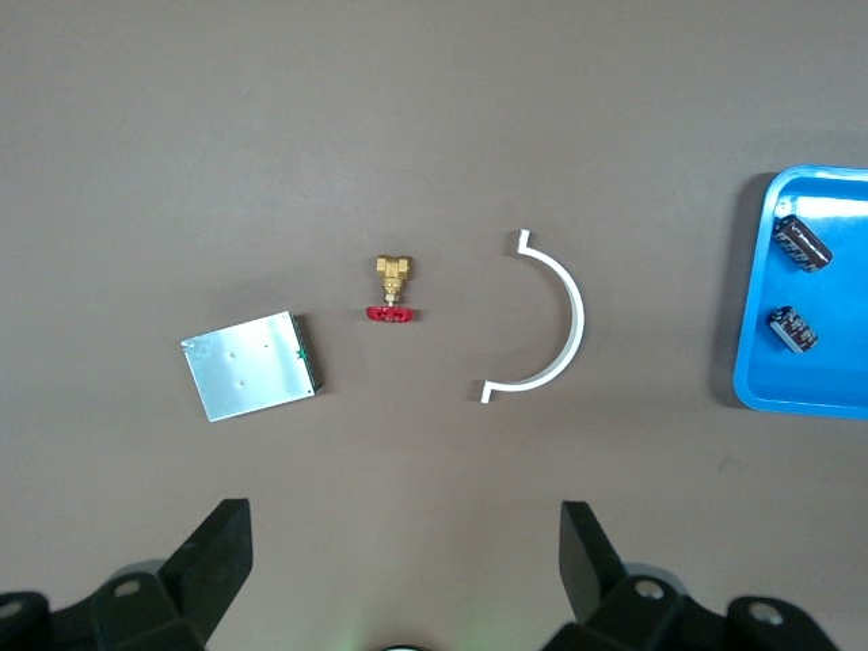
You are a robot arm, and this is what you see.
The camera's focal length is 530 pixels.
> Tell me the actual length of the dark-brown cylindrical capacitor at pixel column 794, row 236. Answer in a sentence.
It's about 6.7 cm long.
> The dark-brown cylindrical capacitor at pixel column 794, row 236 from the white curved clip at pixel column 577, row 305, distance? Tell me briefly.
About 23.7 cm.
